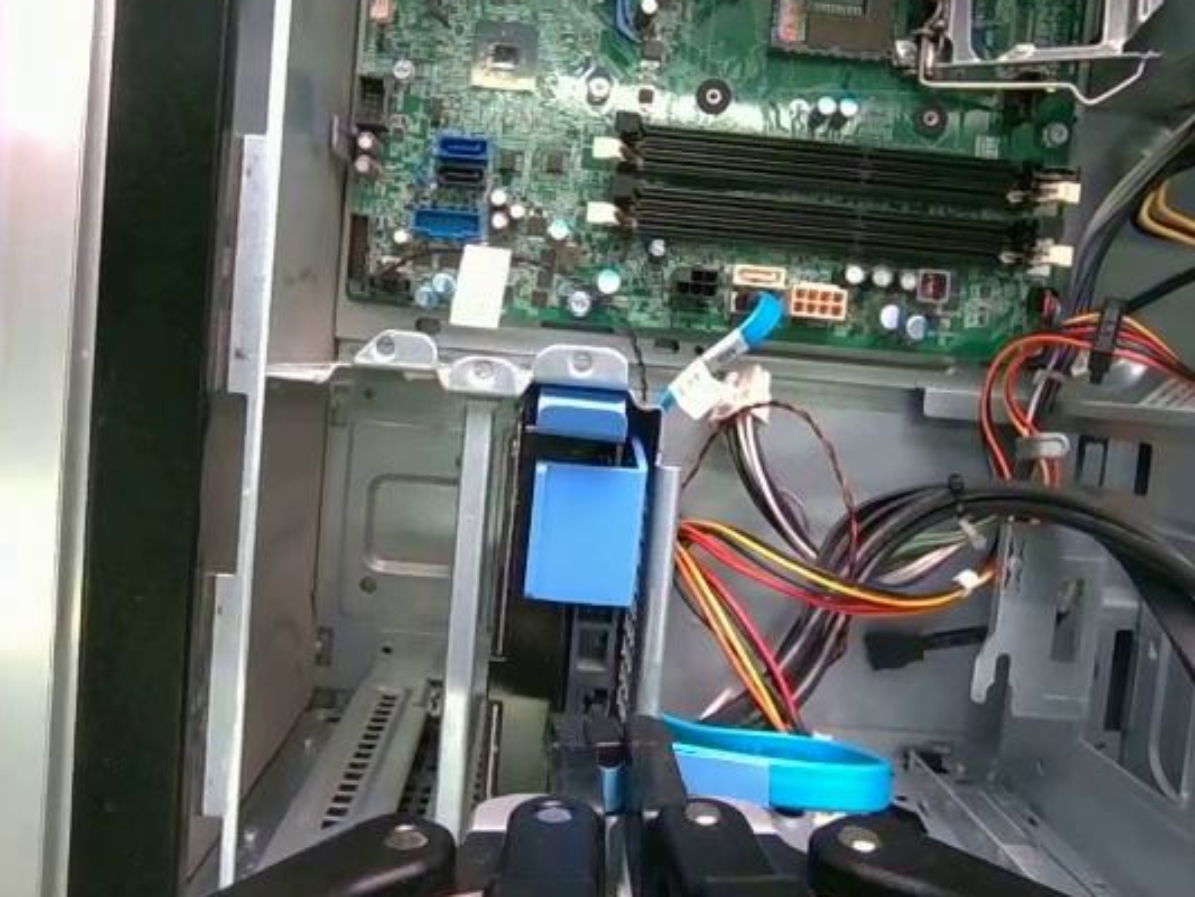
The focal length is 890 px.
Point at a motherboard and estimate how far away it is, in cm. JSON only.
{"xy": [642, 79], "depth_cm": 29.9}
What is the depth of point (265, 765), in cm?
24.8
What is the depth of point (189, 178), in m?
0.145
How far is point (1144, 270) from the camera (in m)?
0.315
